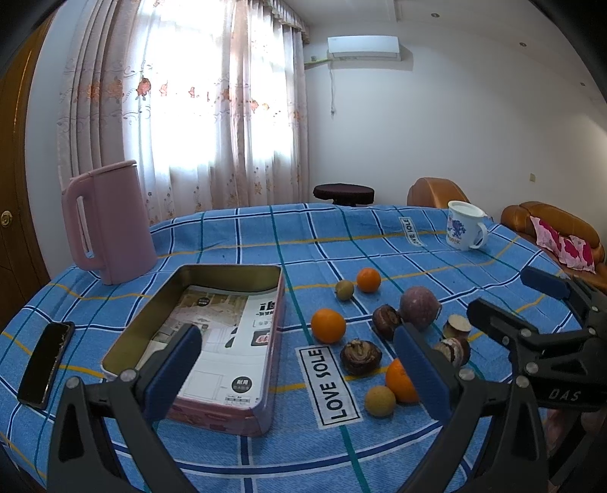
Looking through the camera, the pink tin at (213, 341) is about 23.3cm away.
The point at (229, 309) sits 28.7cm from the camera.
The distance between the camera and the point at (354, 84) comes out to 200.1cm.
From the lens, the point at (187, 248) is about 45.2cm away.
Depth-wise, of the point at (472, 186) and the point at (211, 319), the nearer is the point at (211, 319).
